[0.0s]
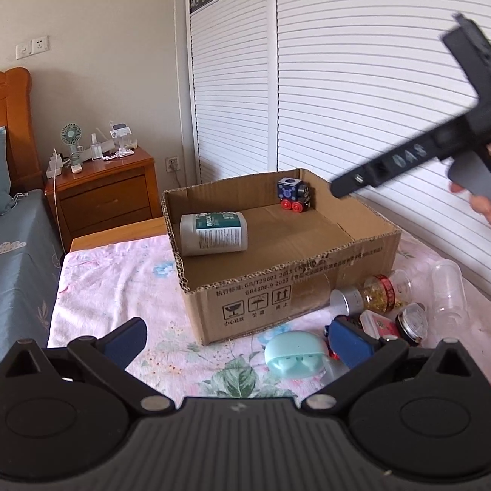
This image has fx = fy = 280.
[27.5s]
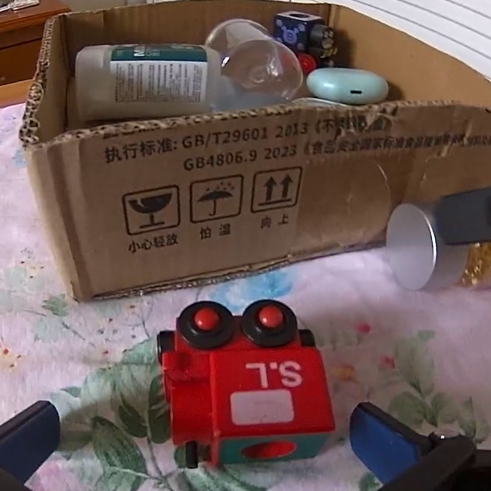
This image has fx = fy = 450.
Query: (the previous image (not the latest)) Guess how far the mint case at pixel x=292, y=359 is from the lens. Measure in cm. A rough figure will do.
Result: About 24 centimeters.
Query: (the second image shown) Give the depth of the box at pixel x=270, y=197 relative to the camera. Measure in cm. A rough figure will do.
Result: About 17 centimeters.
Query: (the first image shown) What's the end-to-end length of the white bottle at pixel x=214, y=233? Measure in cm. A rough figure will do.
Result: About 8 centimeters.
